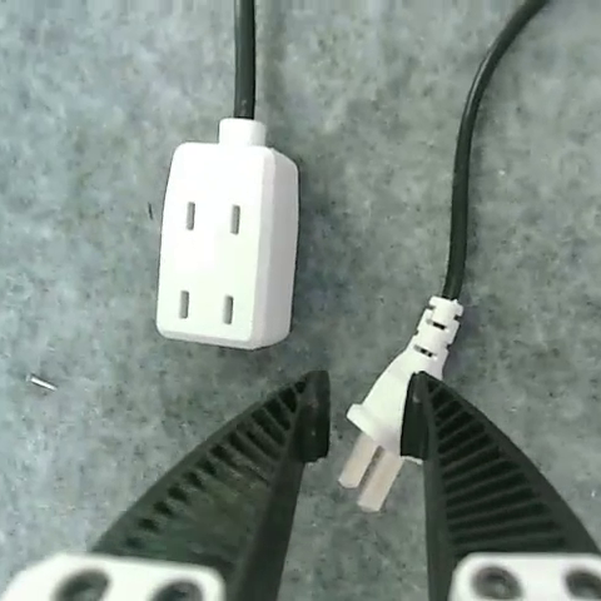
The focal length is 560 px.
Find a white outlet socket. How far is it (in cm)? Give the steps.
Pixel: (229, 246)
Endpoints: (170, 169), (299, 178)
Apparent span = sqrt((299 - 170)^2 + (178 - 169)^2) = 129 px
Physical span: about 3.1 cm
Distance from the camera = focal length * physical span / apparent span = 560 * 3.1 / 129 = 13.5 cm
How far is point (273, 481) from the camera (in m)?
0.095
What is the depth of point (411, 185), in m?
0.143
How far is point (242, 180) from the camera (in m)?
0.134
